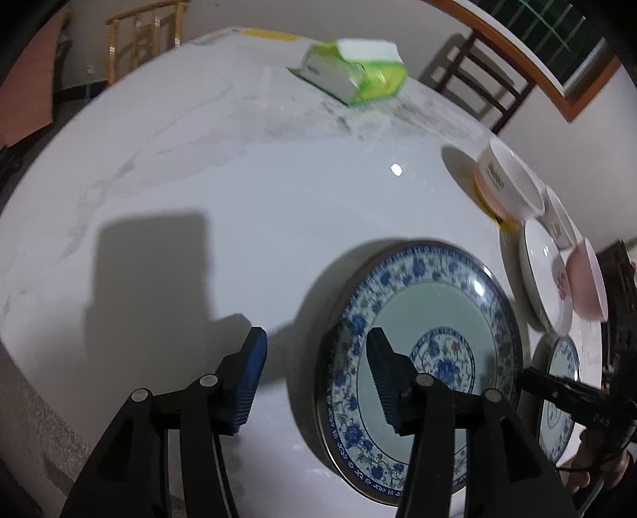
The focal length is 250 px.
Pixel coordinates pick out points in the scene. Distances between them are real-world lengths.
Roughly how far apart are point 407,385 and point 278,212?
0.14 m

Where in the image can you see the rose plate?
(546, 274)

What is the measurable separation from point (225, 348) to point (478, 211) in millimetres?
308

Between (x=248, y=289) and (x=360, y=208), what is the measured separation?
0.11 metres

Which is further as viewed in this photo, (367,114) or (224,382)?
(367,114)

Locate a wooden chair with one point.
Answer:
(474, 84)

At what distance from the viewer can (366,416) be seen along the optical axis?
0.432ft

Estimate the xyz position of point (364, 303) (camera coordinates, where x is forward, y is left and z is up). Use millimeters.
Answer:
(152, -30, -21)

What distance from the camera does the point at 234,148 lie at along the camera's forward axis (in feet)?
0.62

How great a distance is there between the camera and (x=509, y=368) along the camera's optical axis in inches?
6.36

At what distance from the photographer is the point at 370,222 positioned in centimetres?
19.5

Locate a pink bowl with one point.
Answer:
(587, 283)

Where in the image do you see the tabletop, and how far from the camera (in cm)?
(239, 191), 17.5 cm

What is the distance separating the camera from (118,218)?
0.465 feet

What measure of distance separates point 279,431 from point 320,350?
0.06 meters

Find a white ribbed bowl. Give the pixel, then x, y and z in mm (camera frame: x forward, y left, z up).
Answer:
[506, 183], at (199, -210, 97)

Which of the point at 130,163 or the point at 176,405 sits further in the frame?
the point at 130,163

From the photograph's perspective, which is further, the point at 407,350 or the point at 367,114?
the point at 367,114

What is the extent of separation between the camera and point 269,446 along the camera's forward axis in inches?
4.66

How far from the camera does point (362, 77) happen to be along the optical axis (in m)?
0.22

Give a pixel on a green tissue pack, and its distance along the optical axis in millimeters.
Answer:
(354, 76), 221 millimeters

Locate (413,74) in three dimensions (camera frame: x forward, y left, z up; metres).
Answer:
(0.741, -0.415, 0.846)

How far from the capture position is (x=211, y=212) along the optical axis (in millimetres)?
163
